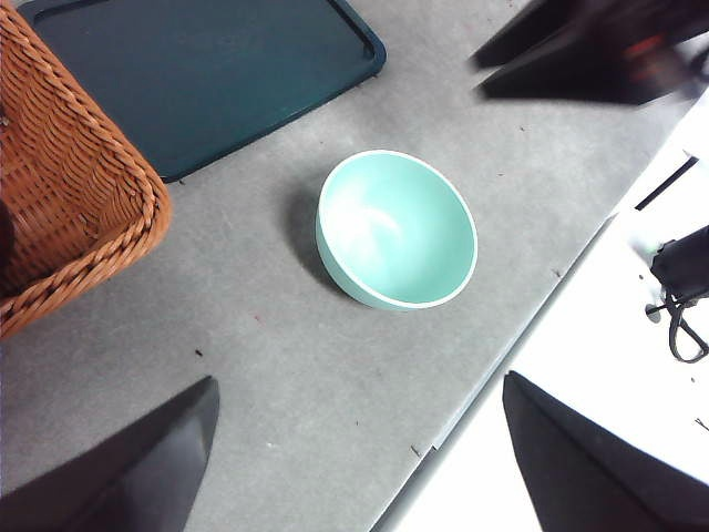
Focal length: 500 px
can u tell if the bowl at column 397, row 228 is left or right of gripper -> right
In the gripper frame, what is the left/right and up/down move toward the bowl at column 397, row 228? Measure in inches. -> 1.1 inches right; 1.8 inches down
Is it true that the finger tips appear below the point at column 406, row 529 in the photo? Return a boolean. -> false
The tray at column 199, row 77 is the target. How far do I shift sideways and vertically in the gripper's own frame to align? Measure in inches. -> 5.0 inches left; 2.8 inches up
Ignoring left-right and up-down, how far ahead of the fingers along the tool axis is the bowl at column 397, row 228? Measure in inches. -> ~11.6 inches
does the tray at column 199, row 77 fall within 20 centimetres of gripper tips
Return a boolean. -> false
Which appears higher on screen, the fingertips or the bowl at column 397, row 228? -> the bowl at column 397, row 228
